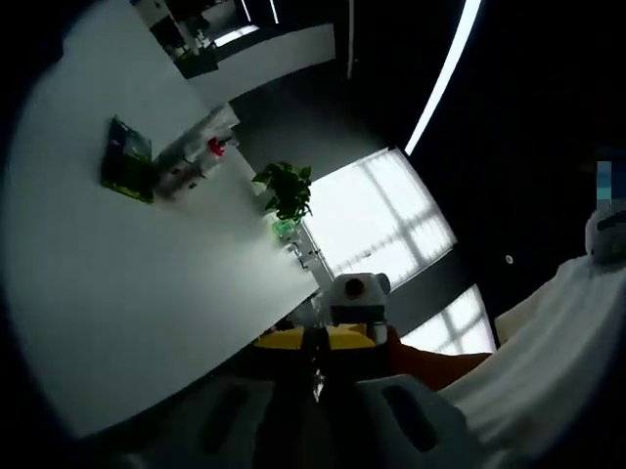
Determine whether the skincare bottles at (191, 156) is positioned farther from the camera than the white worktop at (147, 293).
yes
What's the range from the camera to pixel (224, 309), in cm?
33.1 cm
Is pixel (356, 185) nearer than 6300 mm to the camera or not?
yes
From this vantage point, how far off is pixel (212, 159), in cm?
32.3 cm
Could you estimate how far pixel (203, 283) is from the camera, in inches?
12.2 in
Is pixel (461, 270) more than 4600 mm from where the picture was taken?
no
